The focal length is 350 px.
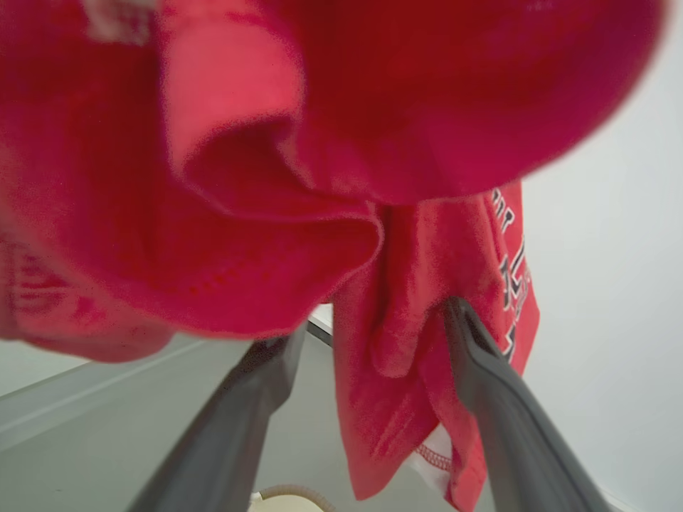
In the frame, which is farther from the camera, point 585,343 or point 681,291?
point 585,343

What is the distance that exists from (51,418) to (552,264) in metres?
0.882

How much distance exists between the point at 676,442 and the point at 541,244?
0.342 m

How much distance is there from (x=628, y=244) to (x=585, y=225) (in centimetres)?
5.8

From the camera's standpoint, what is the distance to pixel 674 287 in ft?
1.237

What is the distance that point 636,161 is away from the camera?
382 mm

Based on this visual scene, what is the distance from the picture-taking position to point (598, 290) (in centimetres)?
44.4

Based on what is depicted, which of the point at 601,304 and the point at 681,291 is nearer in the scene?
the point at 681,291

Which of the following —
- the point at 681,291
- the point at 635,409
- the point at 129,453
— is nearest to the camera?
the point at 681,291

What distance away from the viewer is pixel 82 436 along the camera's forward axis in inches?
22.98

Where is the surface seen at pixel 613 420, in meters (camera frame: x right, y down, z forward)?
(0.417, 0.253, 0.465)

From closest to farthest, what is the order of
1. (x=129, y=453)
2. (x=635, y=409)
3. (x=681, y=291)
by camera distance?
1. (x=681, y=291)
2. (x=635, y=409)
3. (x=129, y=453)

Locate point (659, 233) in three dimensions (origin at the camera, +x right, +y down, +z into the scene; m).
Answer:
(0.385, -0.030, 0.378)

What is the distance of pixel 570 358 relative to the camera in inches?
19.44

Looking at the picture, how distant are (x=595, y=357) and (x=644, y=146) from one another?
29.8cm

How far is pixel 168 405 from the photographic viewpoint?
67.1 centimetres

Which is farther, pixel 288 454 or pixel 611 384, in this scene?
pixel 288 454

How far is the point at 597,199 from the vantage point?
1.382 ft

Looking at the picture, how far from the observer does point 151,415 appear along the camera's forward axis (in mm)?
650

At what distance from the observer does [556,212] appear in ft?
1.520

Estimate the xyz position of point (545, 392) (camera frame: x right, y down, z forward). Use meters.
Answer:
(0.345, 0.233, 0.539)

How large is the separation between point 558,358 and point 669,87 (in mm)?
389

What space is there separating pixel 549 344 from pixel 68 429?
828mm
